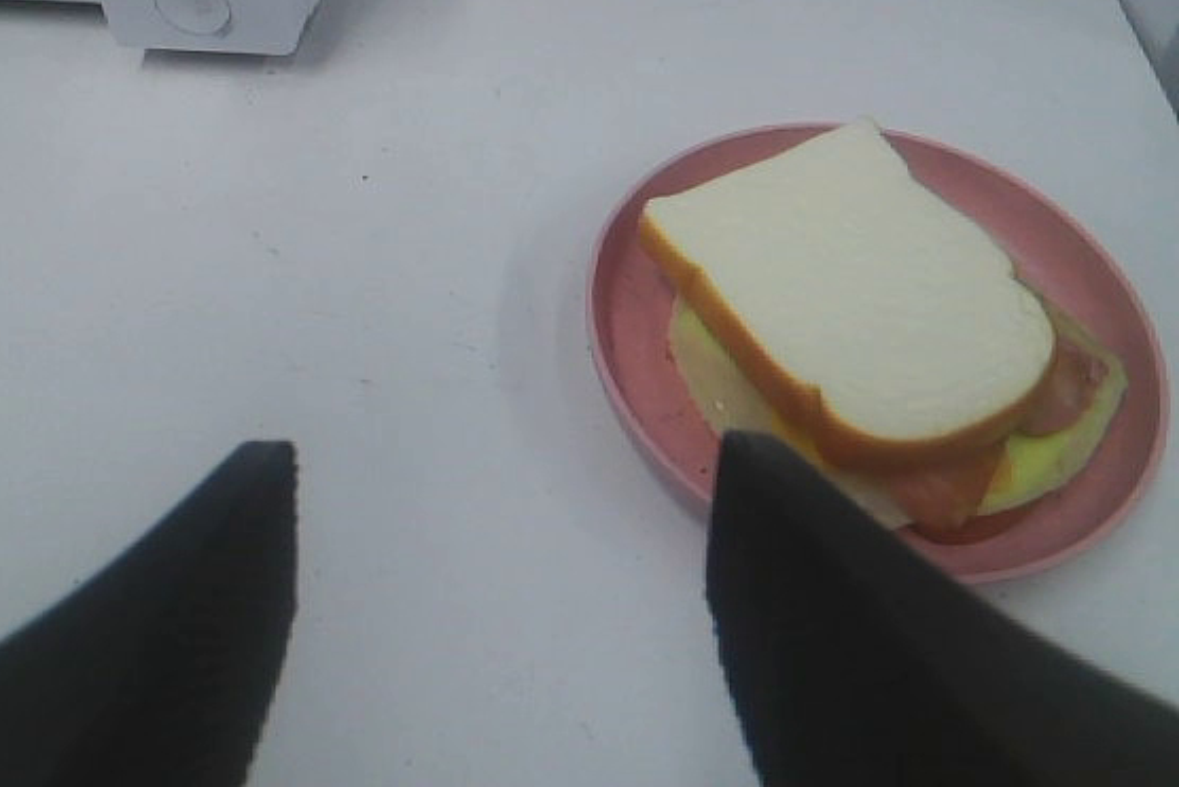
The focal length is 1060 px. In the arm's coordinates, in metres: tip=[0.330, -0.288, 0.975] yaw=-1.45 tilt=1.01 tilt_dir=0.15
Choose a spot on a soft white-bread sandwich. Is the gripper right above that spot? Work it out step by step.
Soft white-bread sandwich: pixel (851, 323)
Going straight down, the gripper lands: below the picture
Error right in the picture ≈ 0.117 m
Error up in the picture ≈ 0.146 m
Picture right, in the arm's axes = (cos(yaw), sin(yaw)) = (cos(-1.45), sin(-1.45)) = (0.121, -0.993)
Picture up, in the arm's axes = (-sin(yaw), cos(yaw)) = (0.993, 0.121)
Move = error right × picture right + error up × picture up = 0.117 × (0.121, -0.993) + 0.146 × (0.993, 0.121) = (0.159, -0.099) m
Target = tip + move = (0.330, -0.288) + (0.159, -0.099) = (0.489, -0.387) m
Length of the move = √(0.159² + (-0.099)²) = 0.187 m
Lined up (within 0.02 m)? 0.187 ≥ 0.02, so no
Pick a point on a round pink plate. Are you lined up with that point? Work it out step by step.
Round pink plate: pixel (641, 245)
Going straight down, the gripper lands: below the picture
Error right in the picture ≈ 0.054 m
Error up in the picture ≈ 0.199 m
Picture right, in the arm's axes = (cos(yaw), sin(yaw)) = (cos(-1.45), sin(-1.45)) = (0.121, -0.993)
Picture up, in the arm's axes = (-sin(yaw), cos(yaw)) = (0.993, 0.121)
Move = error right × picture right + error up × picture up = 0.054 × (0.121, -0.993) + 0.199 × (0.993, 0.121) = (0.204, -0.030) m
Target = tip + move = (0.330, -0.288) + (0.204, -0.030) = (0.534, -0.318) m
Length of the move = √(0.204² + (-0.030)²) = 0.206 m
Lined up (within 0.02 m)? 0.206 ≥ 0.02, so no
